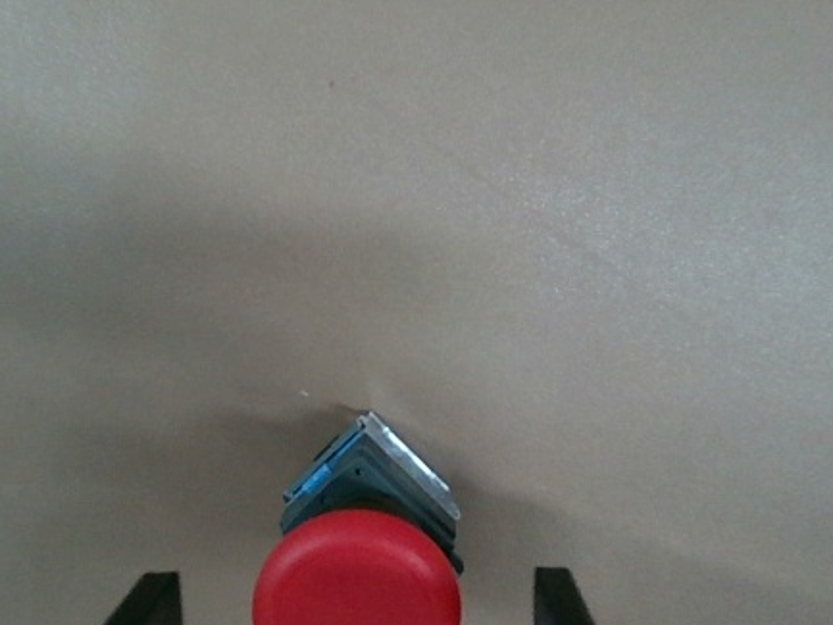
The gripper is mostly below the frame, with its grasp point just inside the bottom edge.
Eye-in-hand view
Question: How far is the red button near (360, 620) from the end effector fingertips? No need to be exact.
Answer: Looks like 3 centimetres.

